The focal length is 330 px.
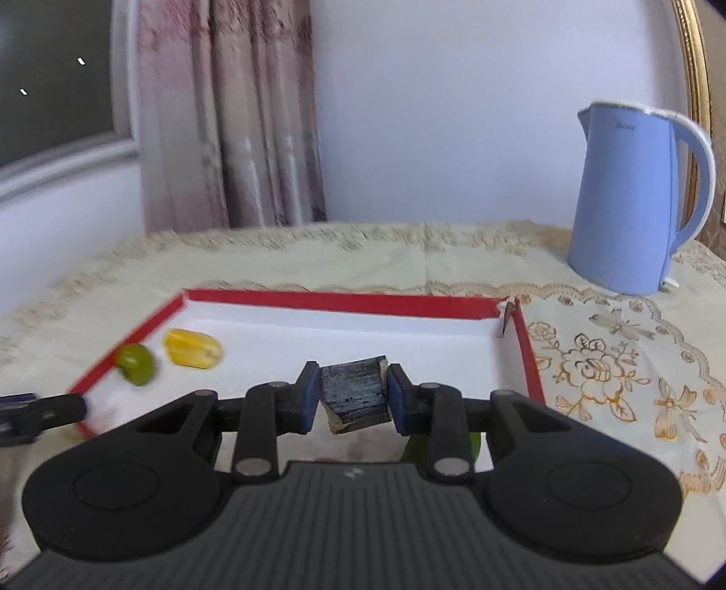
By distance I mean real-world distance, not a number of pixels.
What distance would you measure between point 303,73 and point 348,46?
0.195 meters

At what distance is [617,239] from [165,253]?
0.692 meters

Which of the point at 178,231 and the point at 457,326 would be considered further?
the point at 178,231

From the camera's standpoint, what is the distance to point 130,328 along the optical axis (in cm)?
32.5

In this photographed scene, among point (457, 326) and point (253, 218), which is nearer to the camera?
point (457, 326)

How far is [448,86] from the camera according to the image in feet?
2.926

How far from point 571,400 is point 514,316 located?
0.079 m

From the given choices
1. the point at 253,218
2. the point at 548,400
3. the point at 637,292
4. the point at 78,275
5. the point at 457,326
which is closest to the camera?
the point at 548,400

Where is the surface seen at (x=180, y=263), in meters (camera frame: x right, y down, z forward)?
(-0.274, -0.040, 0.493)

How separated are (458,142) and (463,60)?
27.3 cm

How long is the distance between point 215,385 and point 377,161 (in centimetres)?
106.5

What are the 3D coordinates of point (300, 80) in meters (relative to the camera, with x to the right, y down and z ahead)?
(-0.180, -0.729, 1.020)

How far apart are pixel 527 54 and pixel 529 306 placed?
85.7cm

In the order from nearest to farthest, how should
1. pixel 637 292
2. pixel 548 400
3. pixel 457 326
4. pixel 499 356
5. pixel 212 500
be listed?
pixel 212 500 < pixel 548 400 < pixel 499 356 < pixel 457 326 < pixel 637 292

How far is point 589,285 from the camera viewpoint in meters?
0.337

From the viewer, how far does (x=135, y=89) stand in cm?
73.2

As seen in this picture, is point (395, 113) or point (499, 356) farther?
point (395, 113)

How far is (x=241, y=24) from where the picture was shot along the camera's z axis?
69.1 cm

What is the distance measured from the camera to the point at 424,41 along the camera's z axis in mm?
861

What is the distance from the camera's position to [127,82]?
0.720 metres

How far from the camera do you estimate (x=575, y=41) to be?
1.934ft

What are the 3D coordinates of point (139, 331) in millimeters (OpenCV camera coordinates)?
(-194, 39, 263)

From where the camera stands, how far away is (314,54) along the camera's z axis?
107.8 cm
